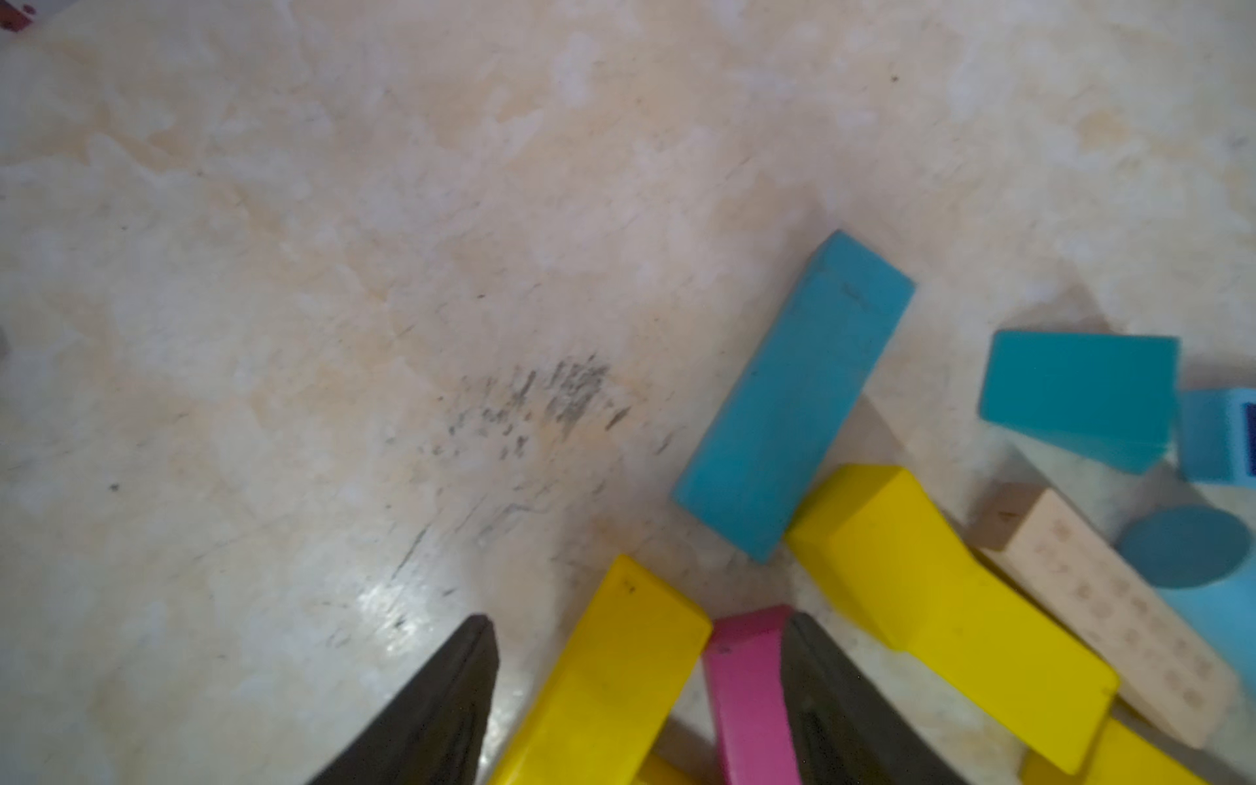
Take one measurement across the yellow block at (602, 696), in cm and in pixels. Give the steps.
True span ≈ 3.0 cm
Edge pixels: (554, 669), (660, 730)
Span in the image = √((660 − 554)² + (730 − 669)²) = 122 px
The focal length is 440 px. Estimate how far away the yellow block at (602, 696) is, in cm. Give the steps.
Distance from the camera = focal length × true span / span in the image = 440 × 3.0 / 122 = 10.8 cm
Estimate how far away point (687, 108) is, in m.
0.147
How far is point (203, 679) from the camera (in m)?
0.116
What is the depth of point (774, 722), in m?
0.113
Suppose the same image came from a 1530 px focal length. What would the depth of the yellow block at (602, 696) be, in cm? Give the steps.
Distance from the camera = focal length × true span / span in the image = 1530 × 3.0 / 122 = 37.6 cm
